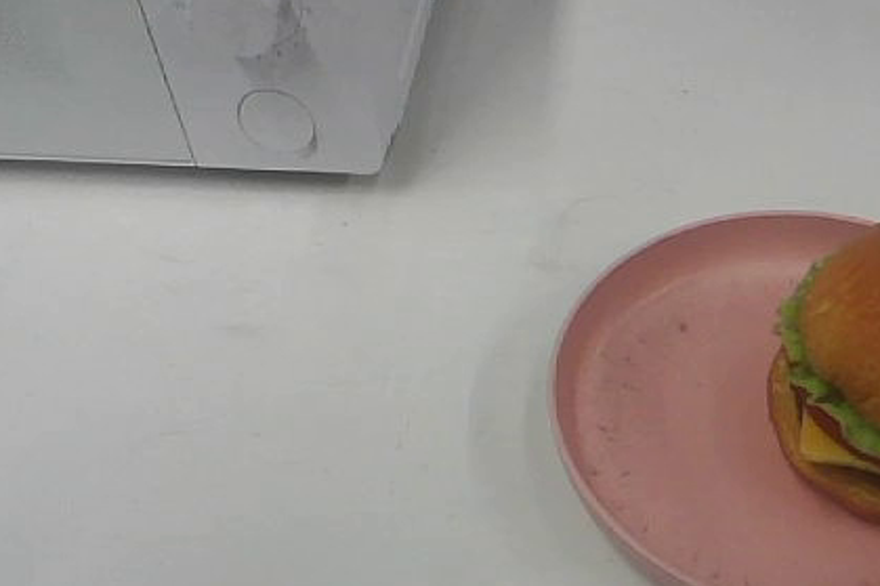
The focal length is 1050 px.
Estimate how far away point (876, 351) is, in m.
0.350
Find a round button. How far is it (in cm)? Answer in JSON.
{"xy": [276, 120], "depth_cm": 49.5}
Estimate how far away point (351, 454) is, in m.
0.433
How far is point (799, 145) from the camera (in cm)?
55.9
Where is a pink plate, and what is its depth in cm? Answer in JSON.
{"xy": [677, 467], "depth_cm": 42.5}
